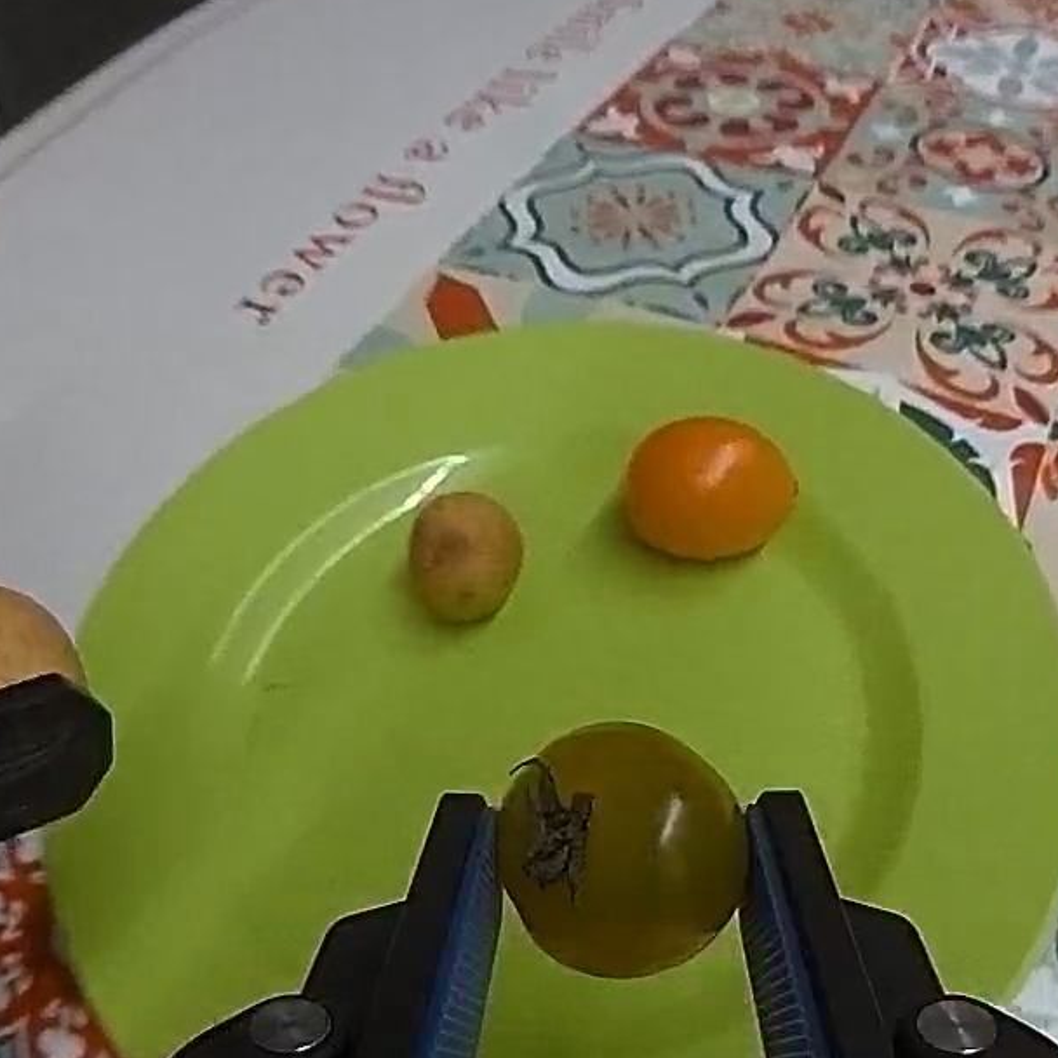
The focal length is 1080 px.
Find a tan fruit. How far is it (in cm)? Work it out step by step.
Position in the image: (463, 540)
Edges: (465, 493), (465, 623)
Apparent size = 623 − 493 = 130 px
True size ≈ 2.8 cm
Depth = focal length × true size / apparent size = 1080 × 2.8 / 130 = 23.3 cm
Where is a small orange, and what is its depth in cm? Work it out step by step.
Position in the image: (705, 486)
Edges: (623, 488), (796, 488)
Apparent size = 796 − 623 = 173 px
True size ≈ 3.8 cm
Depth = focal length × true size / apparent size = 1080 × 3.8 / 173 = 23.7 cm
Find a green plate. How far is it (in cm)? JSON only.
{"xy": [879, 667], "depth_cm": 22.4}
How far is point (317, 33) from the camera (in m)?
0.488
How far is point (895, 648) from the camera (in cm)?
22.4
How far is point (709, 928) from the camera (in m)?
0.109
